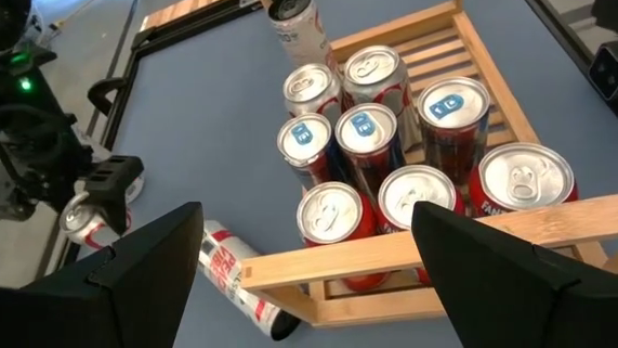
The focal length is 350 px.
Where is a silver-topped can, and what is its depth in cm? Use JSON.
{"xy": [523, 178], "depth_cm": 23.8}
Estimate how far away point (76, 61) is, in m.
3.23
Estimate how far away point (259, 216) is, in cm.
46.2
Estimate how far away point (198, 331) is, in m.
0.41
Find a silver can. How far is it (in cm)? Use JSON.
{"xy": [294, 13], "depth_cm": 39.6}
